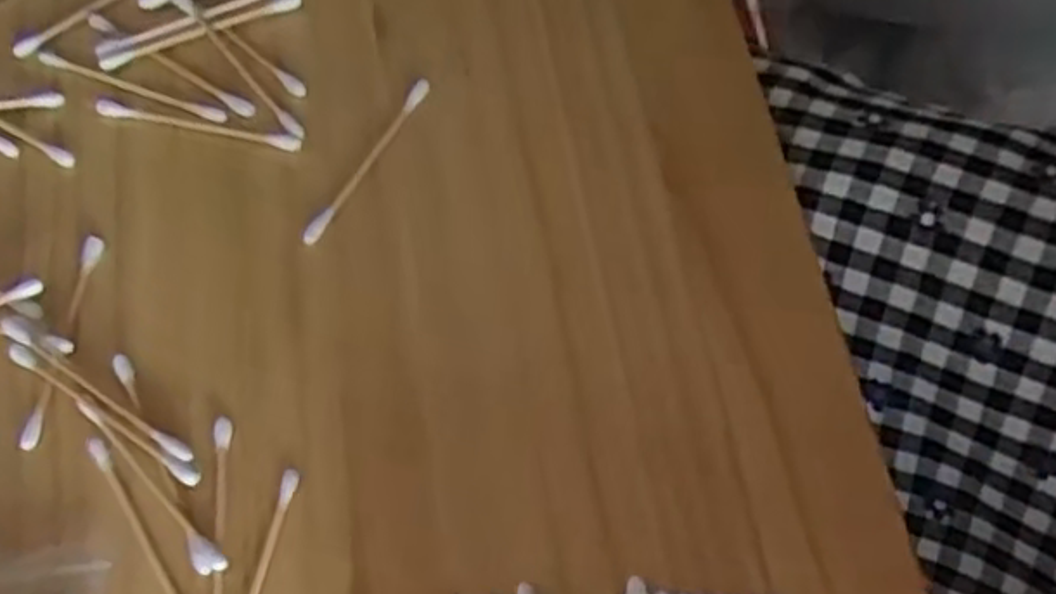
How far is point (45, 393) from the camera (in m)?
0.313
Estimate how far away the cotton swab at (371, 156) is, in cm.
34.3
